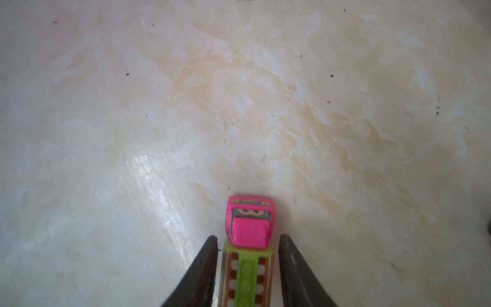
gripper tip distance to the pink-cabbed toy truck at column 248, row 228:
12 millimetres
